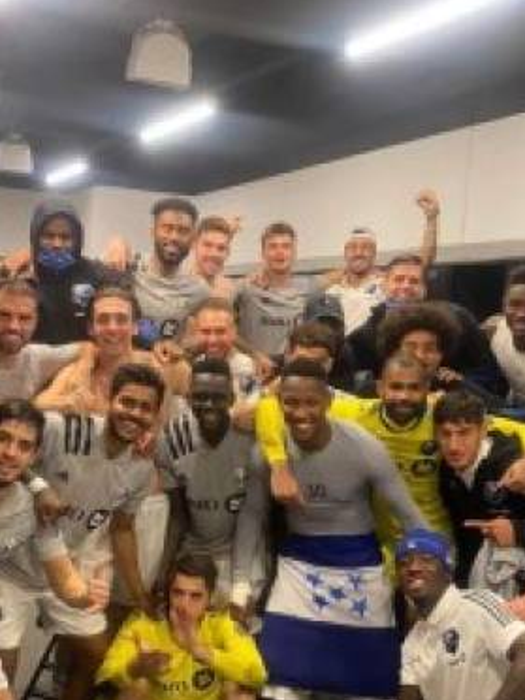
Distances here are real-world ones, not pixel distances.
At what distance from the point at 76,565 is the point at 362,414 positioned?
113 cm

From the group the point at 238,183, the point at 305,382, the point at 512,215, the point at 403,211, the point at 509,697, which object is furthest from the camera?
the point at 238,183

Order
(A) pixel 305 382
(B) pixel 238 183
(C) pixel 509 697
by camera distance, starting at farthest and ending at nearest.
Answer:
1. (B) pixel 238 183
2. (A) pixel 305 382
3. (C) pixel 509 697

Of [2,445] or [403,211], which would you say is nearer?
[2,445]

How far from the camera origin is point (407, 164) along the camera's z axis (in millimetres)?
8594

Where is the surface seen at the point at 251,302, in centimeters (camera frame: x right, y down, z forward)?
(-6, -23, 482)

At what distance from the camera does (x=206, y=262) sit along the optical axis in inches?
185

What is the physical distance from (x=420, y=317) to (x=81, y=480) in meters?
1.37

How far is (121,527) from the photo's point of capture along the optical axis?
3.17m

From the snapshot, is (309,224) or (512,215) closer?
(512,215)

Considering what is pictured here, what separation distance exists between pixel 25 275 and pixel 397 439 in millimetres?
1875

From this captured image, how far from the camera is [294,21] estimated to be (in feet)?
21.9

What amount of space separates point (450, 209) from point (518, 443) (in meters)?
4.95

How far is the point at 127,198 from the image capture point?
13.5 m

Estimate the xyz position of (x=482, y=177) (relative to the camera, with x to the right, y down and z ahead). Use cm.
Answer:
(169, -131, 765)

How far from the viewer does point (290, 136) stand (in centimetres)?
982

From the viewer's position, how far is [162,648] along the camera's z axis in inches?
120

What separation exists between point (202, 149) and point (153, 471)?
809 cm

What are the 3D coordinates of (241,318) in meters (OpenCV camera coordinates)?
(-0.10, -0.15, 4.81)

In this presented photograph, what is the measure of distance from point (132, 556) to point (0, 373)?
0.79 meters

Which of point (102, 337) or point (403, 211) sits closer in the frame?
point (102, 337)

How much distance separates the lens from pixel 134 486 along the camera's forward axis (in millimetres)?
3142

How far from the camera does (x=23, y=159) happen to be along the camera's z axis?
434 inches
